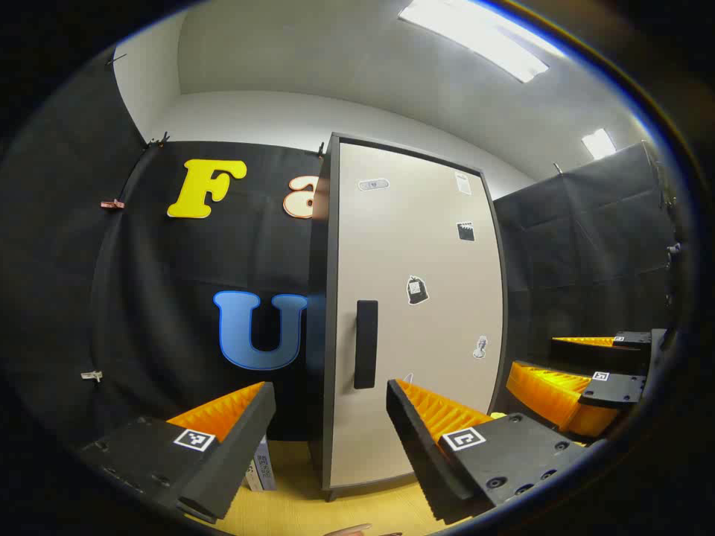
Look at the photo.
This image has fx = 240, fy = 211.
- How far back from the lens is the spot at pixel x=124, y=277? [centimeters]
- 53 centimeters.
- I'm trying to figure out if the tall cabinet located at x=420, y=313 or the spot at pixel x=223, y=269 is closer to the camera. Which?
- The tall cabinet located at x=420, y=313.
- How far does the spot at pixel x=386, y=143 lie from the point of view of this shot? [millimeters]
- 461 millimeters.
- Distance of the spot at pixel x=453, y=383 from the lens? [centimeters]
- 37 centimeters.
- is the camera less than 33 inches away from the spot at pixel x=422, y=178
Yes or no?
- Yes.
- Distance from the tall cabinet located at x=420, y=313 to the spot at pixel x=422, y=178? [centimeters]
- 30 centimeters.
